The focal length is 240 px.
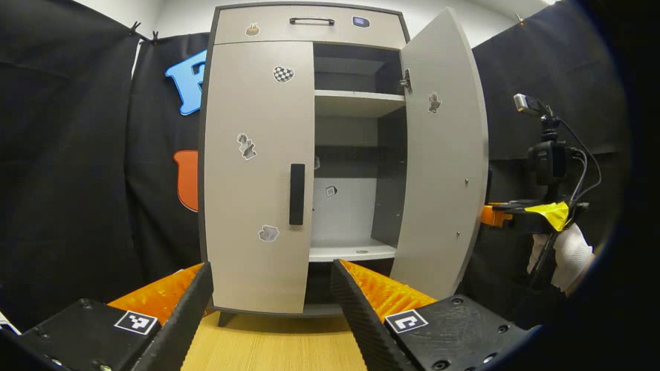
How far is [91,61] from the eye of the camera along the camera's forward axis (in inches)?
15.08

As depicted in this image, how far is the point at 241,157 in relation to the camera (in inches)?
16.24

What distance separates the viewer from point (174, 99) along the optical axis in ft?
1.912

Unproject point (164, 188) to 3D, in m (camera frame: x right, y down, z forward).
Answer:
(-0.516, 0.023, 0.620)

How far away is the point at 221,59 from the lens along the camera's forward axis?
1.202ft

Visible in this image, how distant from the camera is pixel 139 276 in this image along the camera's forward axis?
1.999 feet

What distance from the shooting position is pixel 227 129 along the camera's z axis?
400mm

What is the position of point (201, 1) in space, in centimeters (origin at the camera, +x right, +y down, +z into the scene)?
(-48.0, -86.0, 58.4)

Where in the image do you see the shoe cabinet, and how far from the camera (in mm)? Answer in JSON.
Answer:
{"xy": [257, 174], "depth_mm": 423}

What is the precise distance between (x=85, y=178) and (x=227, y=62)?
64.9cm

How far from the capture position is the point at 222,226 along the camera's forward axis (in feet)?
1.389

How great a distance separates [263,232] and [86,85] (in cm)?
81.5

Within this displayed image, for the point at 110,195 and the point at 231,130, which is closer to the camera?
the point at 231,130

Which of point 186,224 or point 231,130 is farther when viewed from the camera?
point 186,224

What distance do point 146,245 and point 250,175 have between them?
1.908 ft

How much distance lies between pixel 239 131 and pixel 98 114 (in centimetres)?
62.2

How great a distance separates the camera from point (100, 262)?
495 mm
